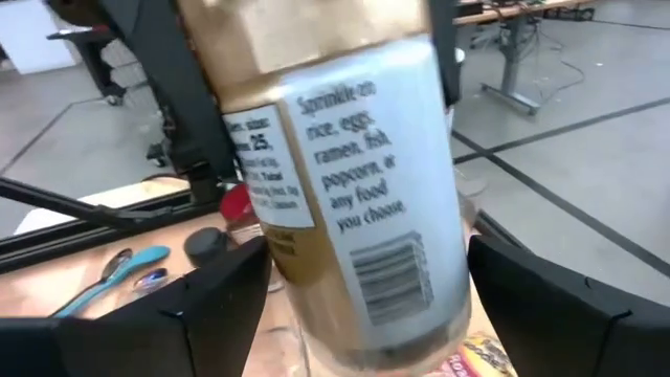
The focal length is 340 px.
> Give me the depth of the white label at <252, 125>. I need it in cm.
About 6.7 cm.
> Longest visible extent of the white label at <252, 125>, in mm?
About 25 mm.
